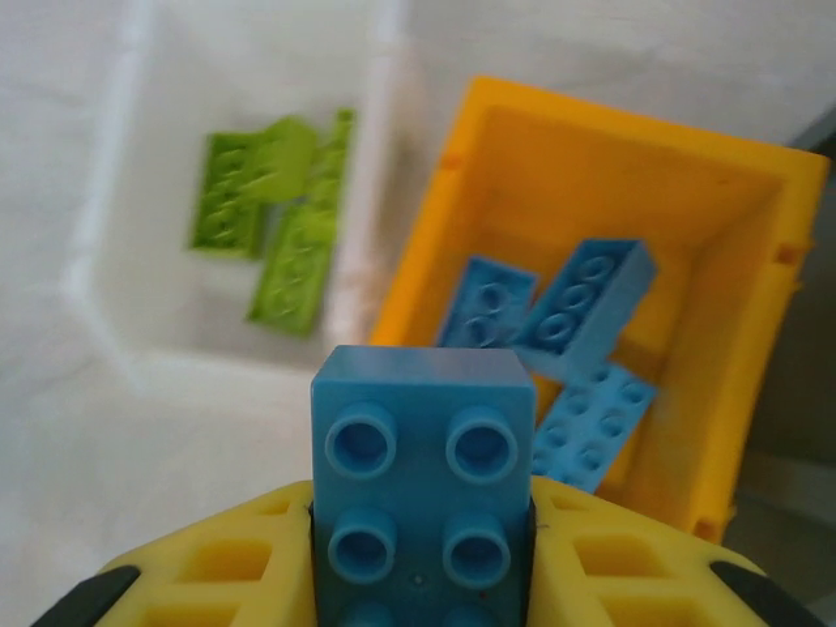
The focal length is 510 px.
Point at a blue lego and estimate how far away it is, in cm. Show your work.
Position in the image: (425, 430)
Endpoints: (314, 486), (529, 486)
Apparent size = 529 − 314 = 215 px
Physical size ≈ 3.0 cm
Depth = focal length × physical size / apparent size = 510 × 3.0 / 215 = 7.1 cm
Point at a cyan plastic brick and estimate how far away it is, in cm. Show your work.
Position in the image: (591, 421)
Endpoints: (554, 405), (621, 447)
Apparent size = √((621 − 554)² + (447 − 405)²) = 79 px
Physical size ≈ 3.1 cm
Depth = focal length × physical size / apparent size = 510 × 3.1 / 79 = 20.0 cm
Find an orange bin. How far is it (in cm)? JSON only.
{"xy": [544, 170], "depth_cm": 20.9}
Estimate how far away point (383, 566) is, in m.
0.069
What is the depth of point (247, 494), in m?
0.255
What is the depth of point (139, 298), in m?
0.228
